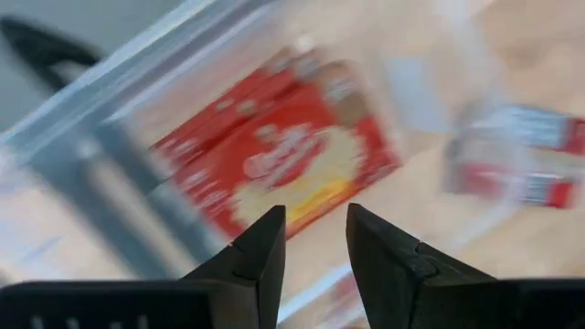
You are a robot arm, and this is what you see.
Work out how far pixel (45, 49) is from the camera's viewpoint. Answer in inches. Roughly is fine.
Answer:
10
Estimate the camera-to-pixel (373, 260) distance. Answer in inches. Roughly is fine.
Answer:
3
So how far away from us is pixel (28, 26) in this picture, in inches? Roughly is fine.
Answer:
10
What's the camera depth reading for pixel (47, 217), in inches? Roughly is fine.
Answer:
11
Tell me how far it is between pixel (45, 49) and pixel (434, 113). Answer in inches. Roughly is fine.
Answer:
15
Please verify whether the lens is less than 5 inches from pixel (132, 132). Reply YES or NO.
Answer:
NO
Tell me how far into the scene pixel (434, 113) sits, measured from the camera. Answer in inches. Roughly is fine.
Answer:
12
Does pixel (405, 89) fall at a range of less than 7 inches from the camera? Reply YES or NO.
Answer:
NO
